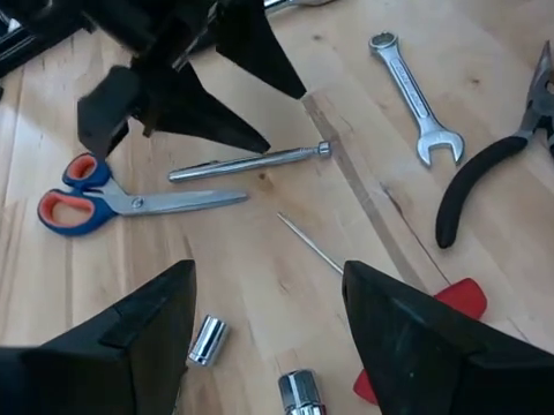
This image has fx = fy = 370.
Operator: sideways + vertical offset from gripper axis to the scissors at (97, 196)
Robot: 13.0 centimetres to the left, then 4.7 centimetres down
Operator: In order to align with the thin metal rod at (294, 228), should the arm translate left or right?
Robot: right
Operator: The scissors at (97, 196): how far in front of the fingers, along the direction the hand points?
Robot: 20.8 centimetres
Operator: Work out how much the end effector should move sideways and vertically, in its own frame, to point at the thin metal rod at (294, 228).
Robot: 2.7 centimetres to the right, then 4.1 centimetres down
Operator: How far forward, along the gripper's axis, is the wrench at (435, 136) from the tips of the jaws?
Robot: 13.7 centimetres
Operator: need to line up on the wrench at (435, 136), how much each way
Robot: 11.4 centimetres to the right, then 1.7 centimetres up
